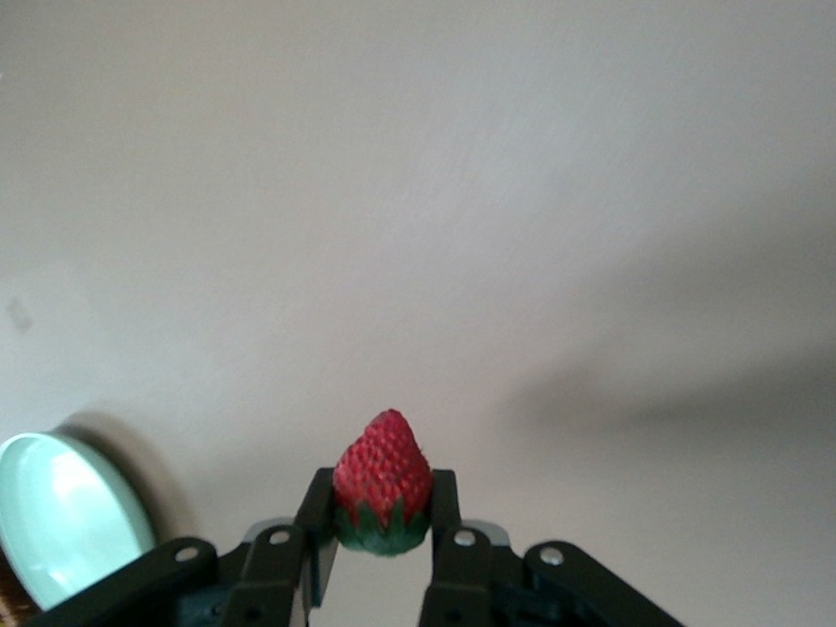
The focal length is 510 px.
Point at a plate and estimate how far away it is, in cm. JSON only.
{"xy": [59, 516], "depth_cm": 44.9}
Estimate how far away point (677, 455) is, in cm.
22.8
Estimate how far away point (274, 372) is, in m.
0.32
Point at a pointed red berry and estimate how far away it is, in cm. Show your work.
Pixel: (382, 480)
Endpoints: (382, 412), (382, 555)
Size in the image = 555 − 412 = 143 px
Real size ≈ 4.3 cm
Distance = focal length × real size / size in the image = 510 × 4.3 / 143 = 15.3 cm
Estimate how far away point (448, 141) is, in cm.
24.3
